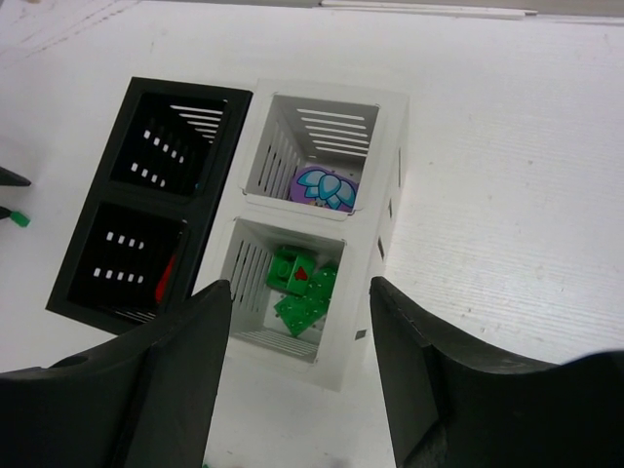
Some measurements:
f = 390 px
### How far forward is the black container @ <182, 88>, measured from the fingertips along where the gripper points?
I'd say 19.0cm.

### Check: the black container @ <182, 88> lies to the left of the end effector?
yes

